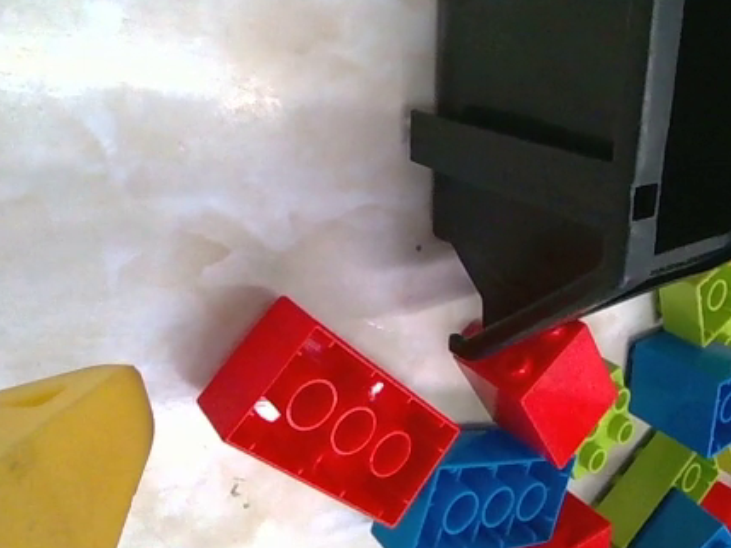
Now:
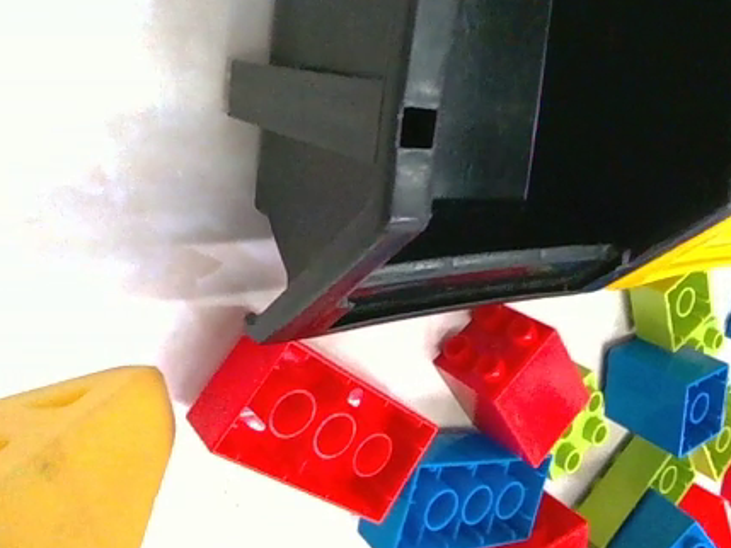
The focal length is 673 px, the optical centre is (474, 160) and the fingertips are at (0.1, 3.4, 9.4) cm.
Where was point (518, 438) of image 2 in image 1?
[543, 437]
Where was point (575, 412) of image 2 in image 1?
[602, 411]
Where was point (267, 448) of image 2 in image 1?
[282, 441]
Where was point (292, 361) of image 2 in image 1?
[313, 348]
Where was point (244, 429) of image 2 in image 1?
[259, 419]
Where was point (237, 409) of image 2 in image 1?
[254, 397]
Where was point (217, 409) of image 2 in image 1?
[231, 396]
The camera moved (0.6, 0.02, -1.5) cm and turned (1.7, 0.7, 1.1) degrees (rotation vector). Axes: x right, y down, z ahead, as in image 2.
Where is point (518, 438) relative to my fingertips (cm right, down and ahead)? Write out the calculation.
Same point in image 1: (543, 437)
Lens distortion: small
Corrected for the turn = (543, 437) rotated by (-1.7, -0.7, -1.1) degrees = (541, 459)
Parallax in x = 541 − 518 = 23 px
Pixels from centre = 541 − 474 = 67 px
Depth = (focal length × move right − pixels from centre × move ahead) ÷ parallax = (673 × 0.6 − 67 × (-1.5)) ÷ 23 = (403.8 − (-100.5)) ÷ 23 = 504.3 ÷ 23 = 21.9 cm
Right of the camera = (x − centre x) × depth ÷ focal length = (518 − 474) × 21.9 ÷ 673 = 1.4 cm
Down from the camera = (y − centre y) × depth ÷ focal length = (438 − 160) × 21.9 ÷ 673 = 9.0 cm
From the fingertips = (right, down, depth) − fingertips = (1.4, 9.0, 21.9) − (0.1, 3.4, 9.4) = (1.3, 5.6, 12.5) cm
Is that point where the fingertips would close? no
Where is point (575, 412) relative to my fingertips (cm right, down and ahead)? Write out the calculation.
Same point in image 1: (602, 411)
Lens distortion: small
Corrected for the turn = (602, 411) rotated by (-1.7, -0.7, -1.1) degrees = (600, 431)
Parallax in x = 600 − 575 = 25 px
Pixels from centre = 600 − 474 = 126 px
Depth = (focal length × move right − pixels from centre × move ahead) ÷ parallax = (673 × 0.6 − 126 × (-1.5)) ÷ 25 = (403.8 − (-189)) ÷ 25 = 592.8 ÷ 25 = 23.7 cm
Right of the camera = (x − centre x) × depth ÷ focal length = (575 − 474) × 23.7 ÷ 673 = 3.6 cm
Down from the camera = (y − centre y) × depth ÷ focal length = (412 − 160) × 23.7 ÷ 673 = 8.9 cm
From the fingertips = (right, down, depth) − fingertips = (3.6, 8.9, 23.7) − (0.1, 3.4, 9.4) = (3.5, 5.5, 14.3) cm
Is that point where the fingertips would close? no
